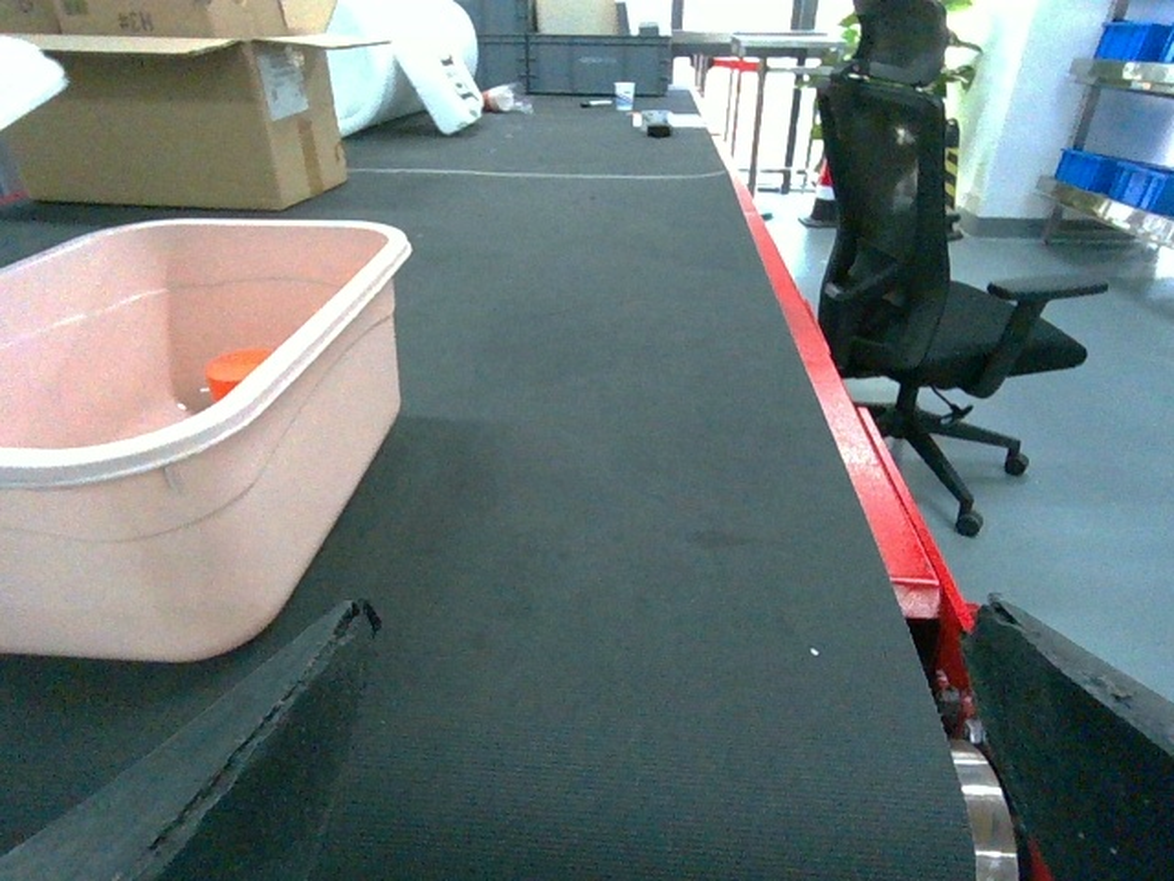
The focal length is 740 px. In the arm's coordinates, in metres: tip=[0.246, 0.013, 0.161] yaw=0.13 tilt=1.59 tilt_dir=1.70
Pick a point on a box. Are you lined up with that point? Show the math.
Box: pixel (184, 461)
Spot straight below the gripper: below the picture
Error right in the picture ≈ -0.173 m
Error up in the picture ≈ 0.171 m
Picture right, in the arm's axes = (cos(yaw), sin(yaw)) = (cos(0.13), sin(0.13)) = (0.992, 0.130)
Picture up, in the arm's axes = (-sin(yaw), cos(yaw)) = (-0.130, 0.992)
Move = error right × picture right + error up × picture up = -0.173 × (0.992, 0.130) + 0.171 × (-0.130, 0.992) = (-0.194, 0.147) m
New position = tip + move = (0.246, 0.013) + (-0.194, 0.147) = (0.052, 0.160) m
Distance to move = √((-0.194)² + 0.147²) = 0.243 m
Lined up (within 0.02 m)? 0.243 ≥ 0.02, so no
